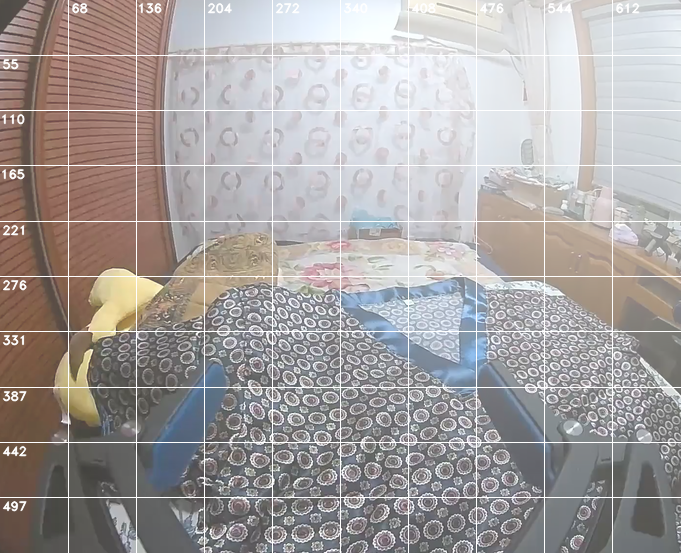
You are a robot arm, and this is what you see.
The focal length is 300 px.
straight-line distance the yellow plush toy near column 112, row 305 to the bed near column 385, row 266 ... 108.3 cm
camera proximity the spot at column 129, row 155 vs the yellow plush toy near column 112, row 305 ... the yellow plush toy near column 112, row 305
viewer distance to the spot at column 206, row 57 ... 157.1 cm
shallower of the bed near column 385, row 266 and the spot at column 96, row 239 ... the spot at column 96, row 239
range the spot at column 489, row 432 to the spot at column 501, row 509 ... 8.2 cm
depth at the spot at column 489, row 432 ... 22.2 cm
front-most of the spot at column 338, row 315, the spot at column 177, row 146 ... the spot at column 338, row 315
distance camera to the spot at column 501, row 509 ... 14.8 cm
